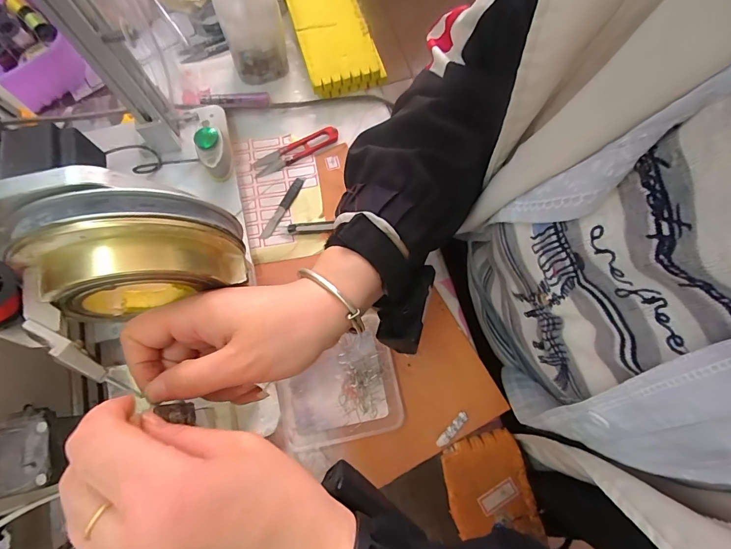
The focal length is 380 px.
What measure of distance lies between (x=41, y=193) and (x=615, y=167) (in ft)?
0.893

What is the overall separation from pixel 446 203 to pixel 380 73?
0.251 meters

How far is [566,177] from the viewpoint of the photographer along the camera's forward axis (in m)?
0.206

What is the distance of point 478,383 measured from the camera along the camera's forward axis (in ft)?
1.154

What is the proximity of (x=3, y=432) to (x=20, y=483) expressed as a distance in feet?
0.114

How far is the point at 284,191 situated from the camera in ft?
1.338

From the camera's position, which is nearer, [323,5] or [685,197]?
[685,197]

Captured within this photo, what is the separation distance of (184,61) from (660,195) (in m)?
0.503

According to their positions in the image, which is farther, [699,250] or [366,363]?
[366,363]

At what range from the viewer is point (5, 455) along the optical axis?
237mm

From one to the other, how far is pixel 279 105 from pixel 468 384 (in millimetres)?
364

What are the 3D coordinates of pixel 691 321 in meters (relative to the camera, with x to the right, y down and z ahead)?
(0.156, 0.022, 0.181)

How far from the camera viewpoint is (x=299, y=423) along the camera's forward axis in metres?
0.342

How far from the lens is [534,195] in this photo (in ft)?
0.751

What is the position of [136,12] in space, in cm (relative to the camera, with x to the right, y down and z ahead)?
(-27.4, -31.3, 45.3)

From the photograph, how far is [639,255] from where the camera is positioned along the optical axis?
179 mm

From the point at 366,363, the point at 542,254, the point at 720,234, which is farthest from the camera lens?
the point at 366,363

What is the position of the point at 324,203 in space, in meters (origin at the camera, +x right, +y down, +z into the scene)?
(-0.043, -0.075, 0.403)

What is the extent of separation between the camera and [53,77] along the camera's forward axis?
0.416 metres

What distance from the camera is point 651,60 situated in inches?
6.40

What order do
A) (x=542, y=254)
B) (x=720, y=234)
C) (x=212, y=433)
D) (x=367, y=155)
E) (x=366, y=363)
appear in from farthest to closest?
(x=366, y=363), (x=367, y=155), (x=542, y=254), (x=212, y=433), (x=720, y=234)

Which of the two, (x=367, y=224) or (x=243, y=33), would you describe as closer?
(x=367, y=224)

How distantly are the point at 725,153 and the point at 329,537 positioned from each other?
24.0 centimetres
